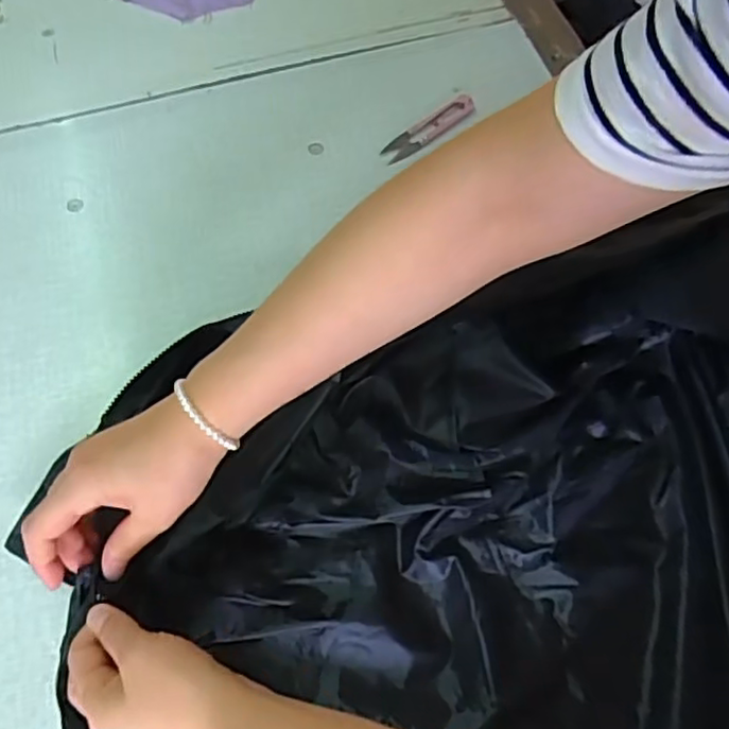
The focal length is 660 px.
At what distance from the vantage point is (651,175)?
282 millimetres

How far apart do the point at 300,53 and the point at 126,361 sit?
0.357 meters

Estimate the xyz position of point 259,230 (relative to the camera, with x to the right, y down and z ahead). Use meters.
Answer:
(-0.094, -0.117, 0.557)

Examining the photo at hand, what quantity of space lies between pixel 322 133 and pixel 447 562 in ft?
1.267

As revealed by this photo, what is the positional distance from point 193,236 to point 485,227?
0.301 meters

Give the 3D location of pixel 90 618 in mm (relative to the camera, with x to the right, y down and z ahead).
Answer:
(-156, 141, 368)

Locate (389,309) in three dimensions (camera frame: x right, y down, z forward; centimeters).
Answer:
(1.1, -3.2, 36.1)

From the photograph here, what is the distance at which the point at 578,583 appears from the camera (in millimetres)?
447

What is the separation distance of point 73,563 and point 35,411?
150 millimetres

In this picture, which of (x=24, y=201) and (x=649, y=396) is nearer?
(x=649, y=396)

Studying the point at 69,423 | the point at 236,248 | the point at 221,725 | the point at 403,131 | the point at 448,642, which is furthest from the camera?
the point at 403,131

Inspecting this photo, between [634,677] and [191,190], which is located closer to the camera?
[634,677]

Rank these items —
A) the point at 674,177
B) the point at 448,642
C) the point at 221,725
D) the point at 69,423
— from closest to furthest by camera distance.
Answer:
the point at 674,177
the point at 221,725
the point at 448,642
the point at 69,423

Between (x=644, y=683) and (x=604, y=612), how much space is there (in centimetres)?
4.3

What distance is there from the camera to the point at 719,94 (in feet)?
0.806

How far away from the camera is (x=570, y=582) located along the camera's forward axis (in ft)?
1.465

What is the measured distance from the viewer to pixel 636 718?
1.405 feet

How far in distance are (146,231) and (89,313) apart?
3.49 inches

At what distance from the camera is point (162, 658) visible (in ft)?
1.091

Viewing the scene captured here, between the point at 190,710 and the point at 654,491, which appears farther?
the point at 654,491

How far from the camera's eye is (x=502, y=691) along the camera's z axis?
416 millimetres

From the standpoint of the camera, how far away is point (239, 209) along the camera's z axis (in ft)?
1.838

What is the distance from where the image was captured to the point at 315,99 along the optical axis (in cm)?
62.2
